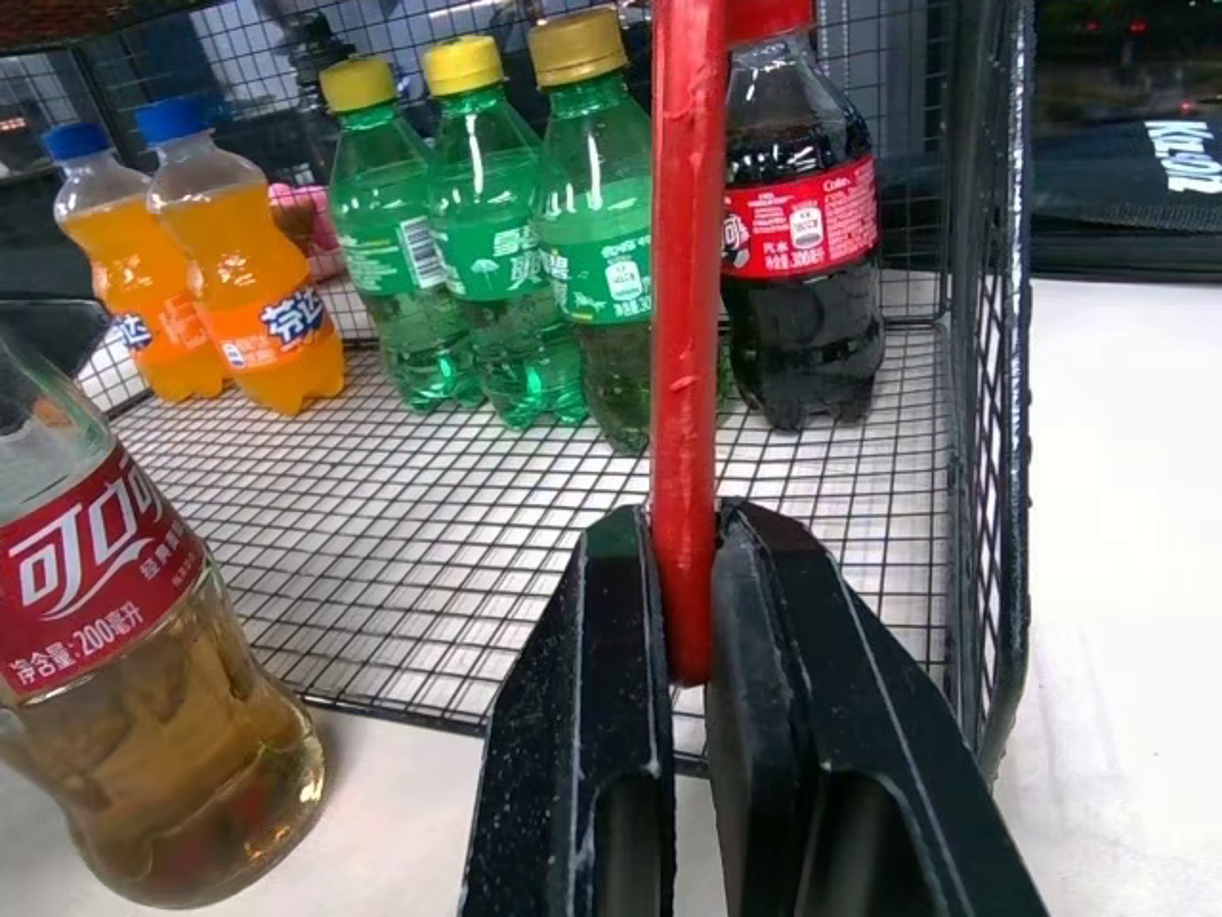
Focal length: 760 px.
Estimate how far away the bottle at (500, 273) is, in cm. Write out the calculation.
Real size ≈ 16.3 cm
Edge pixels: (456, 40), (530, 425)
Apparent size = √((530 − 456)² + (425 − 40)²) = 392 px
Depth = focal length × real size / apparent size = 760 × 16.3 / 392 = 31.6 cm
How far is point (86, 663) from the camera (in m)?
0.16
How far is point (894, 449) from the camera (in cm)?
29.0
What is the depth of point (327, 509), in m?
0.33
